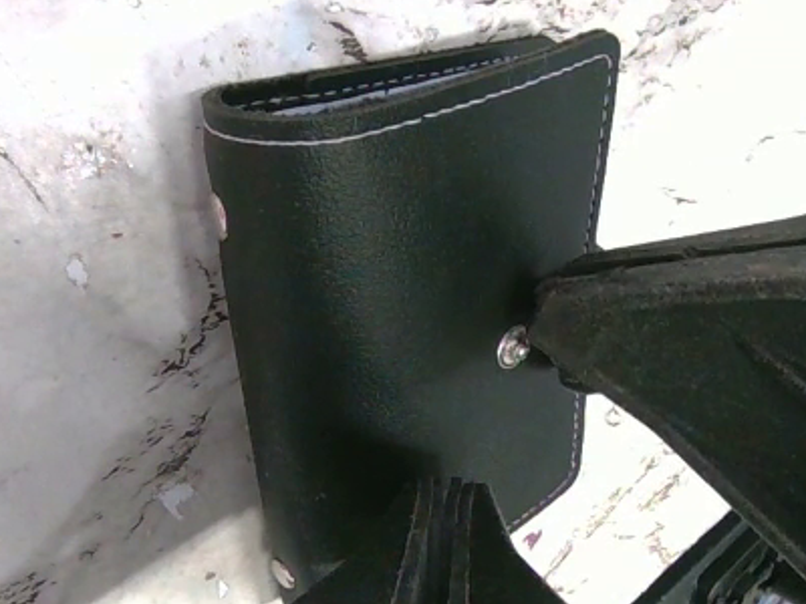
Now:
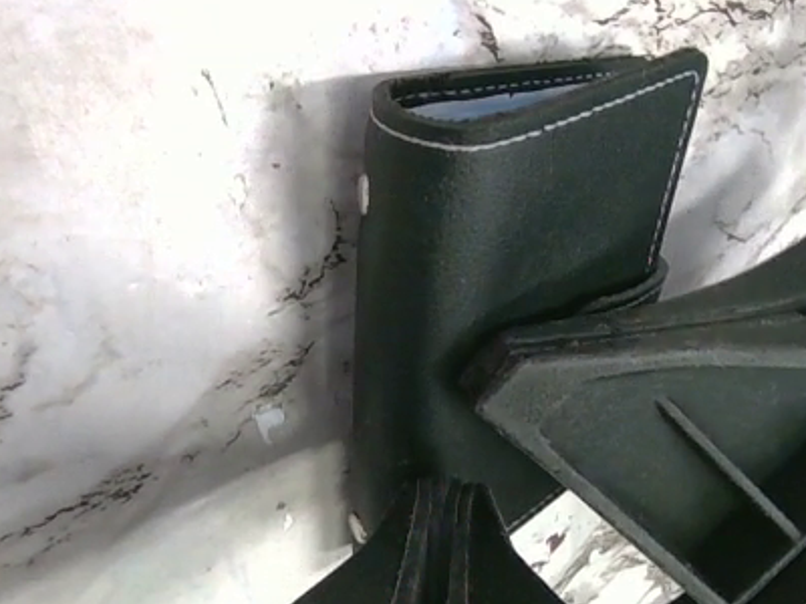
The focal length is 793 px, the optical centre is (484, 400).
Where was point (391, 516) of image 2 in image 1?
on the gripper
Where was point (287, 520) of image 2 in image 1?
[220, 588]
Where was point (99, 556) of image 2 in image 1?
out of view
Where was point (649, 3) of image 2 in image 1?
out of view
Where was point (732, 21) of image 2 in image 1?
out of view
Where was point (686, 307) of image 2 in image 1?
moved
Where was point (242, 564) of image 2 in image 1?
out of view
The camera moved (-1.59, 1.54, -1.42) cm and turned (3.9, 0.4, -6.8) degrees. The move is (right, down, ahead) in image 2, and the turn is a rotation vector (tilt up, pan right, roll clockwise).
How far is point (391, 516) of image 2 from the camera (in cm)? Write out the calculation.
Same point in image 1: it moves with the camera, so can't triangulate
Depth by eye ≈ 12.1 cm
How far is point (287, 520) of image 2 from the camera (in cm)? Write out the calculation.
Same point in image 1: (220, 588)
Lens distortion: small
With the camera's turn undone = (220, 588) rotated by (-3.9, -0.4, 6.8) degrees = (185, 613)
Parallax in x = 185 − 287 = -102 px
Pixels from centre = 185 − 484 = -299 px
Depth = (focal length × move right − pixels from centre × move ahead) / parallax = (793 × (-1.59) − (-299) × (-1.42)) / (-102) = (-1260.87 − 424.58) / (-102) = -1685.45 / (-102) = 16.5 cm
